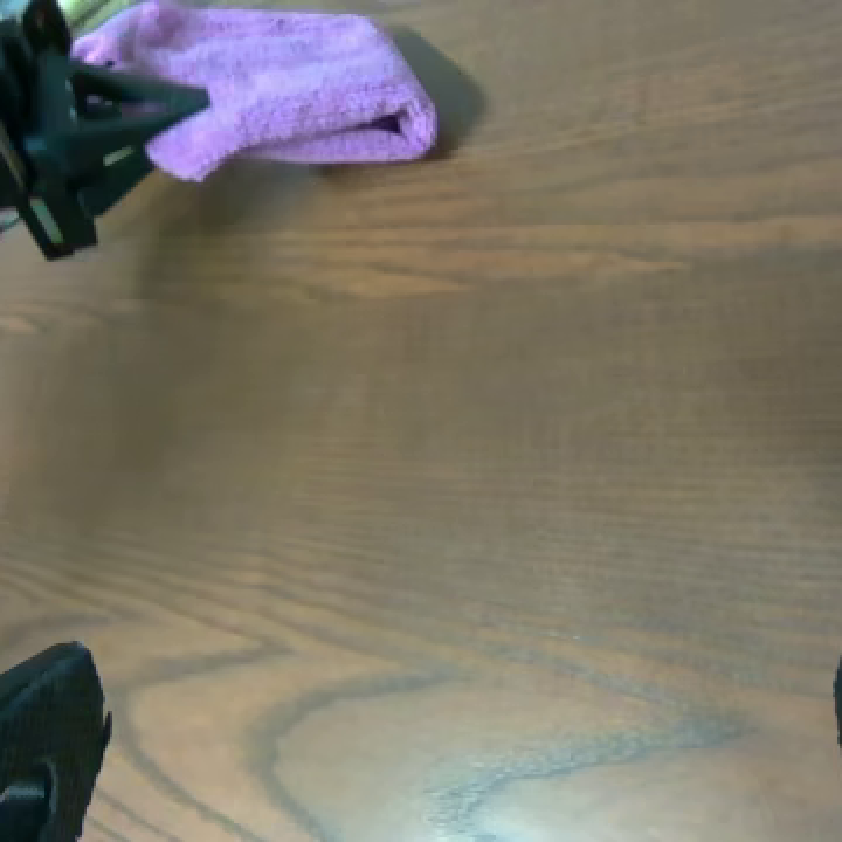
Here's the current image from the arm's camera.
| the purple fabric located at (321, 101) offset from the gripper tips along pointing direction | 32.6 cm |
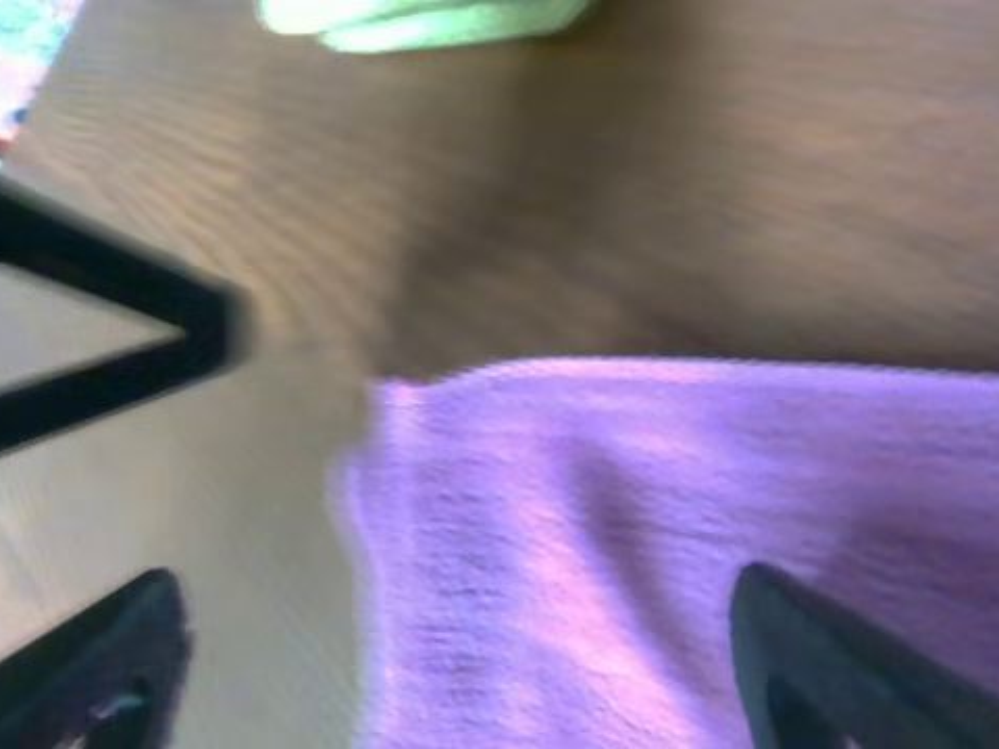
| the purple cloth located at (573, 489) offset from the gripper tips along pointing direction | 7.1 cm |
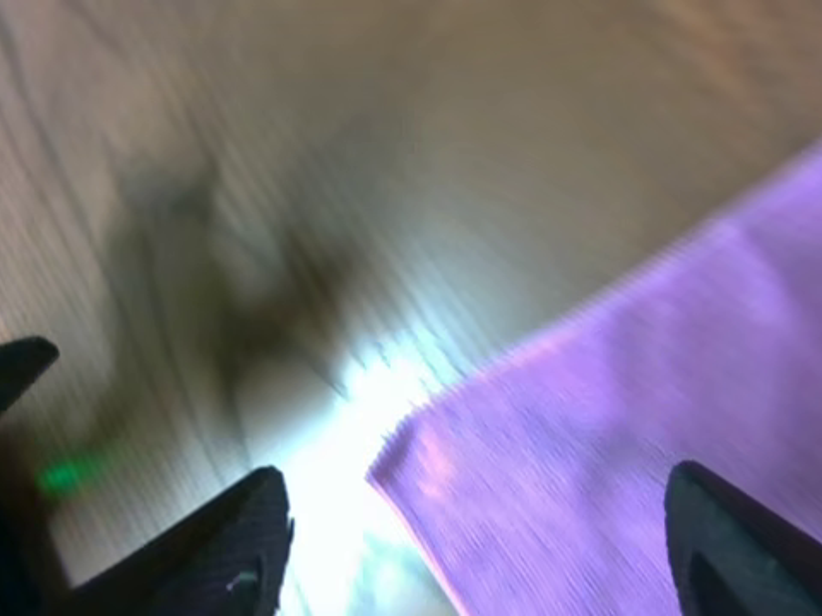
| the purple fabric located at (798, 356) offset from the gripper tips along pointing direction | 8.8 cm |
